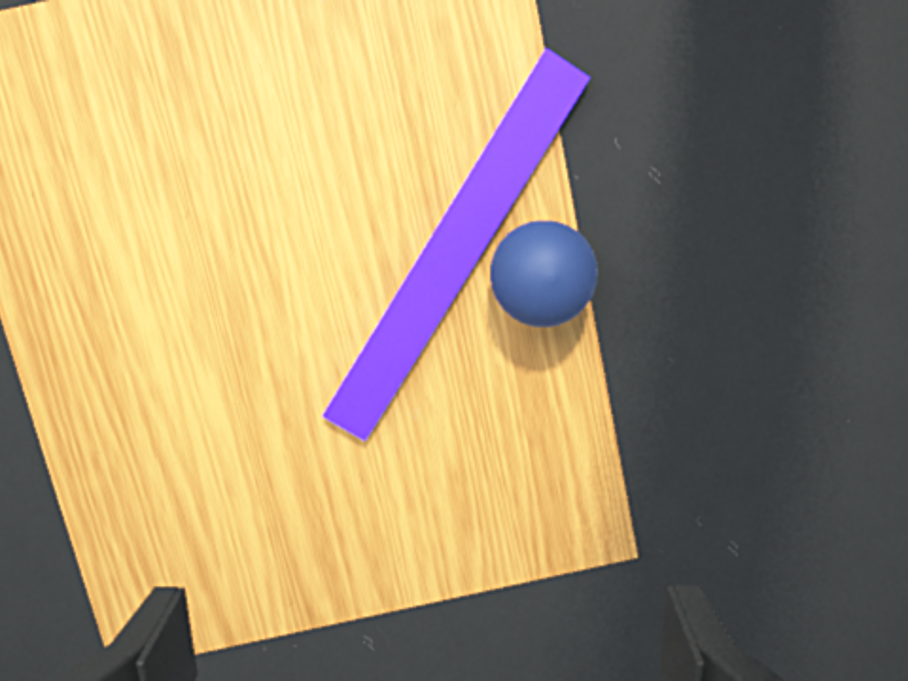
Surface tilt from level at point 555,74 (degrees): 0
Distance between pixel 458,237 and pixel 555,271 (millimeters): 75
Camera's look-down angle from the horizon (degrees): 80
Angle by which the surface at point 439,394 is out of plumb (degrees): 90
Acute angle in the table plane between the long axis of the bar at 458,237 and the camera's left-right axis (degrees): 58
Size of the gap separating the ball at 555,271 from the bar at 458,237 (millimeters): 10
